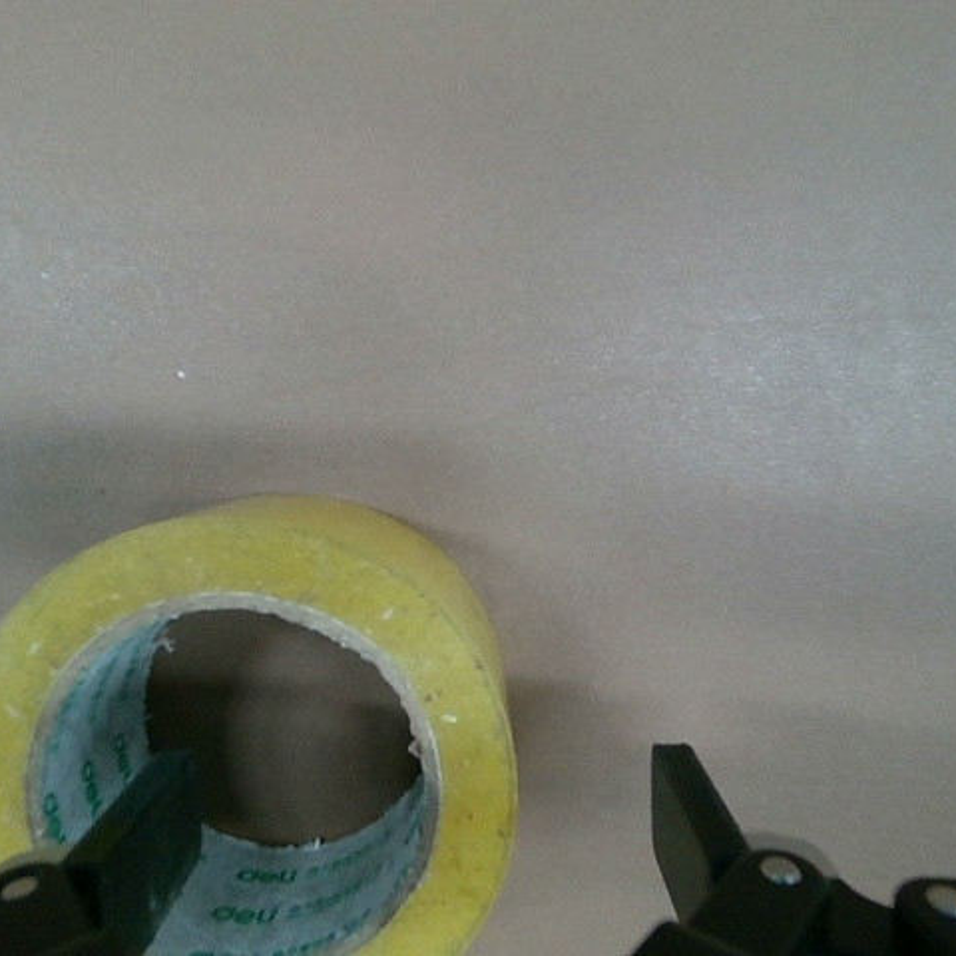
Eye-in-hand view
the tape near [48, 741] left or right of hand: left
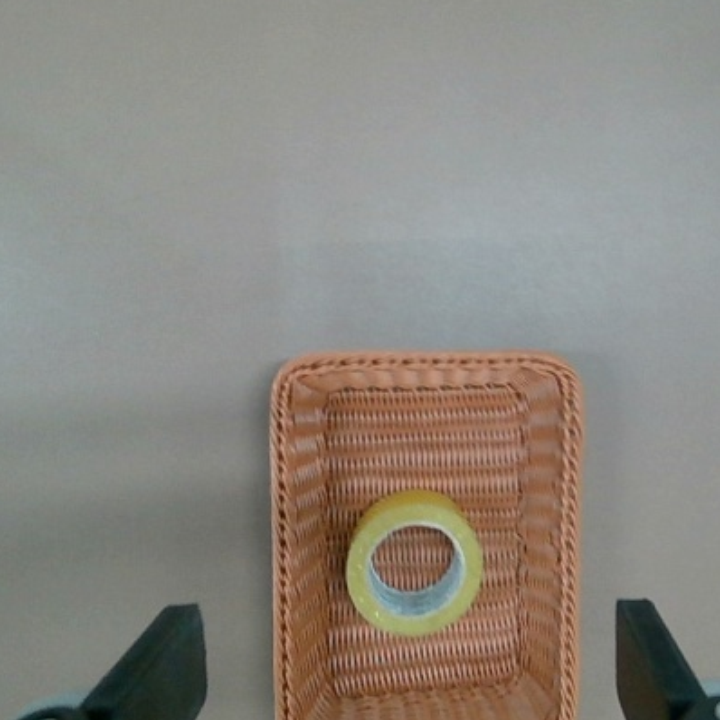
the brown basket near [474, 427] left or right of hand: right
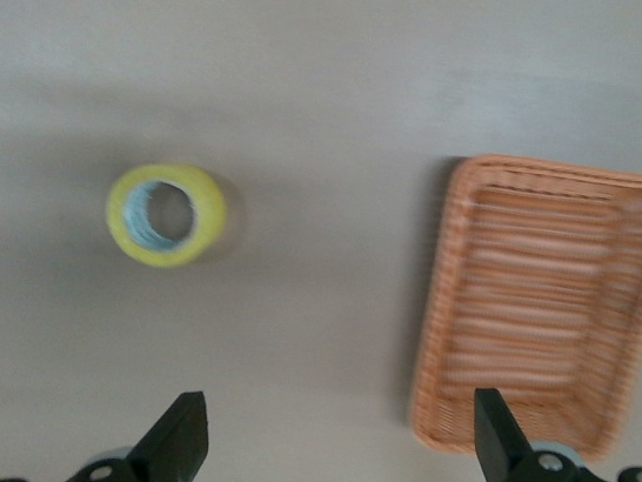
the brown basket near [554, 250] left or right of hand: right
